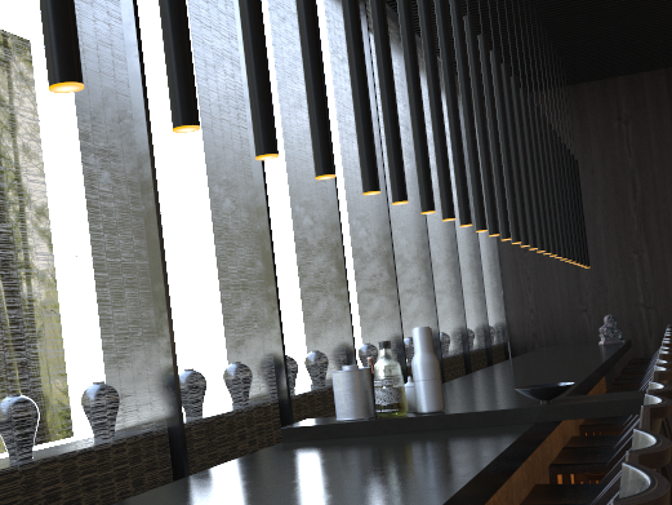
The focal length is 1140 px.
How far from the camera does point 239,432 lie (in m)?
5.78

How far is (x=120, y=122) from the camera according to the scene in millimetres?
5066

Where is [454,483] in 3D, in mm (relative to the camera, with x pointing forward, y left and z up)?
(2922, -303, -590)

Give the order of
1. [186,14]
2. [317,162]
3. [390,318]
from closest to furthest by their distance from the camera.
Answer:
[186,14]
[317,162]
[390,318]

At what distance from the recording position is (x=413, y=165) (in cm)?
1084

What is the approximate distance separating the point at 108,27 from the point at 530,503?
8.74 feet

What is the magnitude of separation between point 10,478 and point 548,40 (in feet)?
31.9

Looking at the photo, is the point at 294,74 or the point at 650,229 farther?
the point at 650,229

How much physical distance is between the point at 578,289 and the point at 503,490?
31.3 ft

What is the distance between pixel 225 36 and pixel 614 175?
9368 mm

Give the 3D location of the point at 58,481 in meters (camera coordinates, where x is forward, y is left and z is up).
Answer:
(4.01, 1.00, -0.82)

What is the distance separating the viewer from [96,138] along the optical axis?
4.68 metres

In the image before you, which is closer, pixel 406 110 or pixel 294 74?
pixel 294 74

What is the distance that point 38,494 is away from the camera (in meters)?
3.88

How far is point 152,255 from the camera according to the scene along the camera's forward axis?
16.4ft

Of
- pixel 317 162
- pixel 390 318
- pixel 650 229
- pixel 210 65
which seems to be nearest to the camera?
pixel 317 162

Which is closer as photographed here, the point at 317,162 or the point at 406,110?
the point at 317,162

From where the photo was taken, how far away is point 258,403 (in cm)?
616

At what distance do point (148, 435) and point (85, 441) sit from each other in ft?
1.81

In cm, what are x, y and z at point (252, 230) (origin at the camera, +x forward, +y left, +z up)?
(647, 48, 12)

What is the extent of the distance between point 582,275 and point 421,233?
4.68 metres

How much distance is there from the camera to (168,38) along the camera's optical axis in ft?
7.94

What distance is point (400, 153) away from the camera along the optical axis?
436 cm
